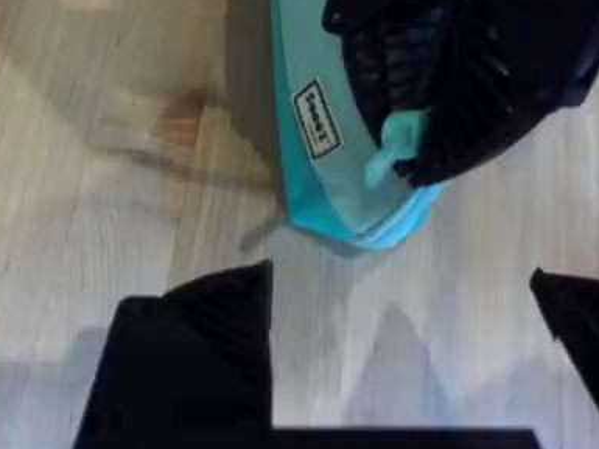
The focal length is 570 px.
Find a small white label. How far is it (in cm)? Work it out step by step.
Location: (321, 135)
Opposite edges: (303, 87), (328, 153)
Size in the image = sqrt((328 - 303)^2 + (153 - 87)^2) = 71 px
Actual size ≈ 3.2 cm
Distance from the camera = focal length * actual size / size in the image = 570 * 3.2 / 71 = 25.7 cm
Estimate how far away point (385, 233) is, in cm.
25.6
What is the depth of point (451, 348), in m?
0.301
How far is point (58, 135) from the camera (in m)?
0.253
